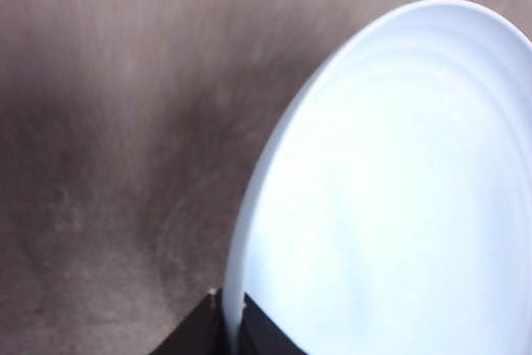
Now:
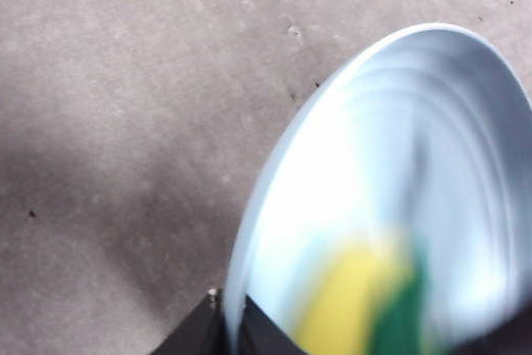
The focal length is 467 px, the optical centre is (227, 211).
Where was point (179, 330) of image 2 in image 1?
on the gripper
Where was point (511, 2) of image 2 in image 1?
out of view
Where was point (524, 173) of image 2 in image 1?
out of view
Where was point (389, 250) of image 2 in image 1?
out of view
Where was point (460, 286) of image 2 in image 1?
out of view
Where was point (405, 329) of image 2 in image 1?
out of view
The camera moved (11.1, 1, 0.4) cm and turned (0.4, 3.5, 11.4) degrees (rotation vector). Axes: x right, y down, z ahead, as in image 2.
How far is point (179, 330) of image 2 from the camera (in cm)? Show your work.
In image 1: it moves with the camera, so can't triangulate
Depth by eye ≈ 10.4 cm
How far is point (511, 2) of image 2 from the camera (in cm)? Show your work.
In image 1: out of view, so can't triangulate
Depth by eye ≈ 46.4 cm
